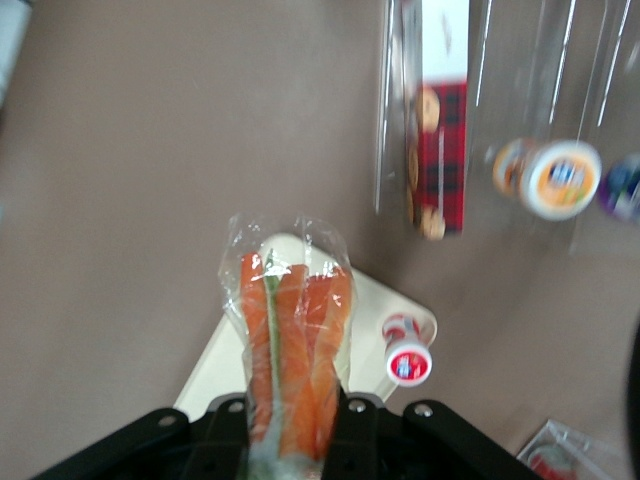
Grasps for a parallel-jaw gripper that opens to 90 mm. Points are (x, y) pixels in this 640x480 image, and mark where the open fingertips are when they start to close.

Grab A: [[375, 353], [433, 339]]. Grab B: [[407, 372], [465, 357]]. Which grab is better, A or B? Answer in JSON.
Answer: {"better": "A", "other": "finger_hits_object"}

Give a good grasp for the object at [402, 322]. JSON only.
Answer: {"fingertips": [[376, 357], [434, 345]]}

